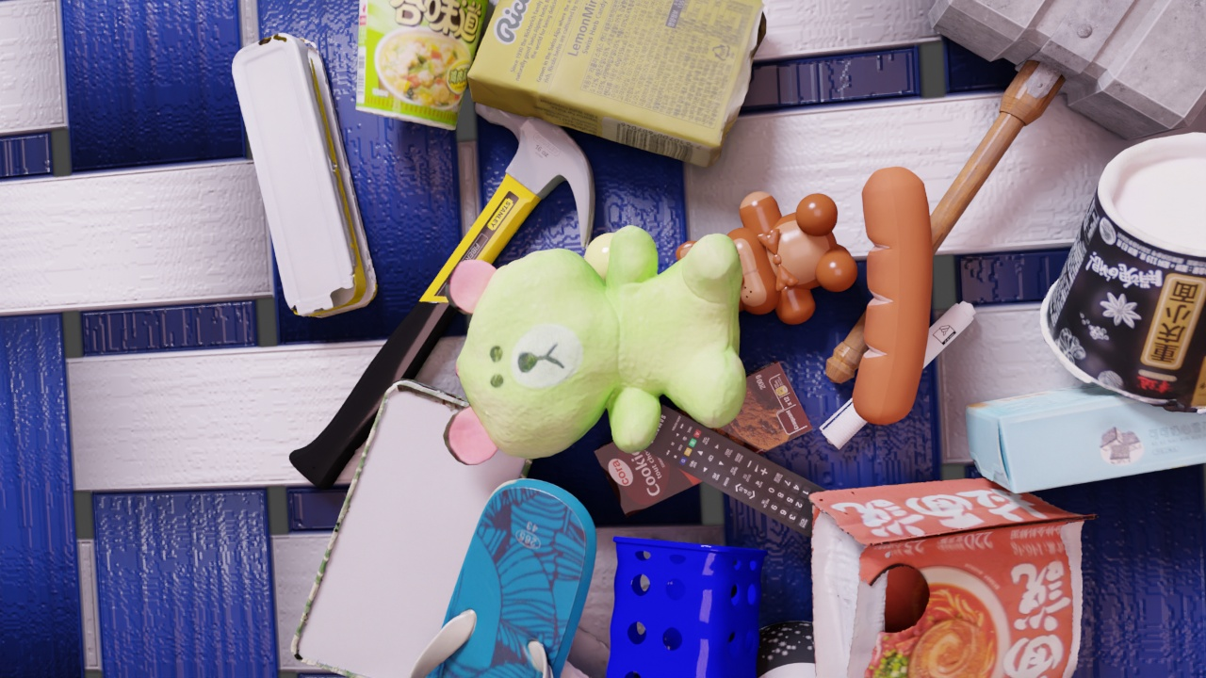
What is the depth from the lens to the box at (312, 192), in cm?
64.7
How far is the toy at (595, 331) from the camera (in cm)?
56.0
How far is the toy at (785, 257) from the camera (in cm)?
58.5
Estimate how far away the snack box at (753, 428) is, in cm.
60.6
